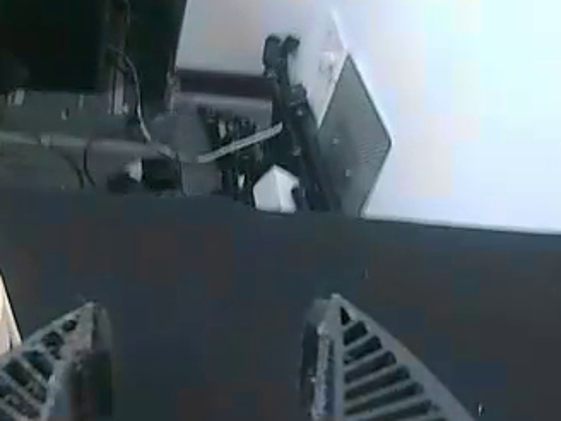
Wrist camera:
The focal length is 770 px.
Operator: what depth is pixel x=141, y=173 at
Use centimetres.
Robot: The distance between the camera and pixel x=141, y=173 comes out to 158.5 centimetres.
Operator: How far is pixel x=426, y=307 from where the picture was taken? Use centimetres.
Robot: Measured from the camera, pixel x=426, y=307 is 48.7 centimetres away.
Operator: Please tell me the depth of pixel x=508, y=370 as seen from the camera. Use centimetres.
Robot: The distance from the camera to pixel x=508, y=370 is 47.0 centimetres.
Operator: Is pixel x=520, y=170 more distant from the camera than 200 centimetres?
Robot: No.
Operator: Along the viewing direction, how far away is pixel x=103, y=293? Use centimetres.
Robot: The camera is separated from pixel x=103, y=293 by 43.8 centimetres.
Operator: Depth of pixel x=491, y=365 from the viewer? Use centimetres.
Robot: Pixel x=491, y=365 is at a depth of 46.9 centimetres.
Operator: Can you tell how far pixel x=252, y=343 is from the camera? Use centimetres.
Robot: The distance between the camera and pixel x=252, y=343 comes out to 43.9 centimetres.
